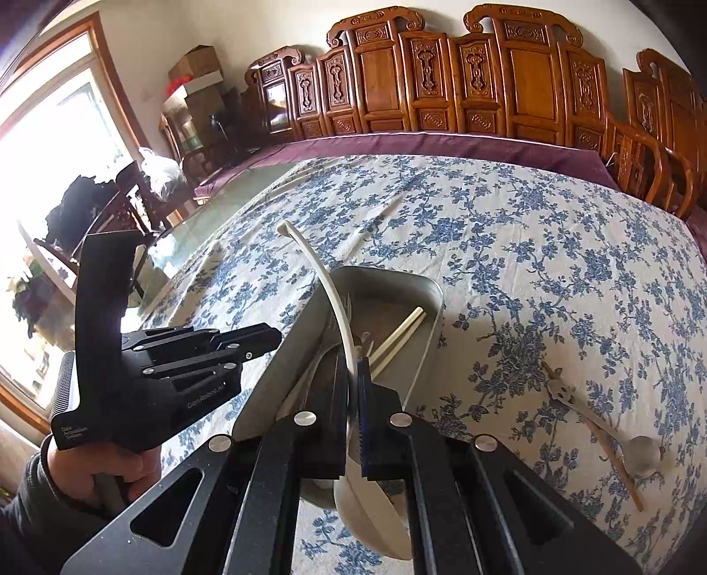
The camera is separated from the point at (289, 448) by 0.066 metres.
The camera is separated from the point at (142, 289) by 0.488 metres.
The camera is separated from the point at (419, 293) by 0.257 metres.
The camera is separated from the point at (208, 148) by 1.404 metres.
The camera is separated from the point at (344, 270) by 0.281 metres.
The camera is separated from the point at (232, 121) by 1.400 metres.
